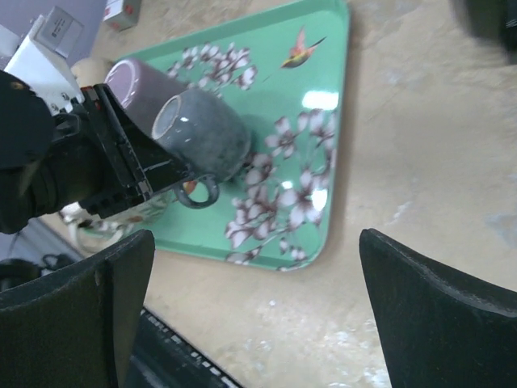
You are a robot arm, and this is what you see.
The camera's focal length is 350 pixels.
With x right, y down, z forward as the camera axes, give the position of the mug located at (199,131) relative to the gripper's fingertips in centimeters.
(-6.0, -8.4, 20.6)

